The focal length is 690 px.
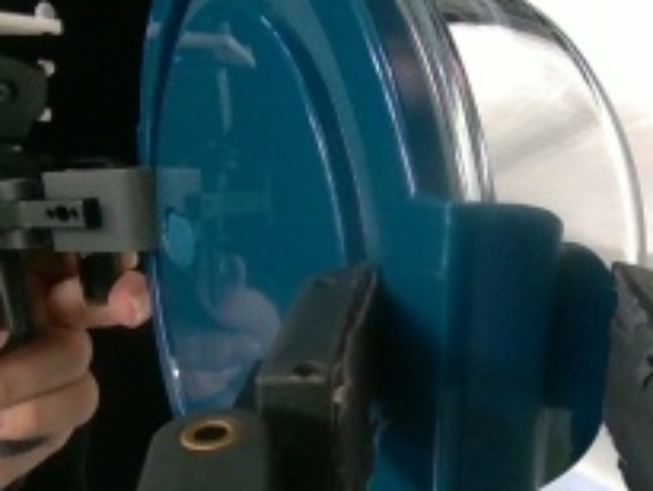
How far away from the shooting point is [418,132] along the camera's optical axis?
0.312ft

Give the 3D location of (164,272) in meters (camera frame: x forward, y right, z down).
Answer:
(0.261, -0.058, 0.010)

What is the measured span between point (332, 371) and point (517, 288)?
0.102ft

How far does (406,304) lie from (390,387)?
1.2cm

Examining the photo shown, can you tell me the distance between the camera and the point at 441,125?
0.316 feet

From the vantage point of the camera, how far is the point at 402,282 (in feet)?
0.32

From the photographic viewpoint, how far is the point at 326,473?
71 millimetres

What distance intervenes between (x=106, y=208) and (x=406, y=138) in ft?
0.43

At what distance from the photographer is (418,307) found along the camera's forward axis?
0.09 metres

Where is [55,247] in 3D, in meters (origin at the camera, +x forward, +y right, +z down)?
(0.218, -0.079, 0.001)

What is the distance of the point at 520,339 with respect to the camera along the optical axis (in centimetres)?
9.1

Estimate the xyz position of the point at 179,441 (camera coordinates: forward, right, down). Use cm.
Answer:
(7.0, -1.4, 1.9)

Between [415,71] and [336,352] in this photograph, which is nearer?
[336,352]

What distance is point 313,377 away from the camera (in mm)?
71

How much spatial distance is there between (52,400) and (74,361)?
0.053 ft

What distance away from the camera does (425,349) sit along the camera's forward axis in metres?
0.09

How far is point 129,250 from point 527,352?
0.469ft

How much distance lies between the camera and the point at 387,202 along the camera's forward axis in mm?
99
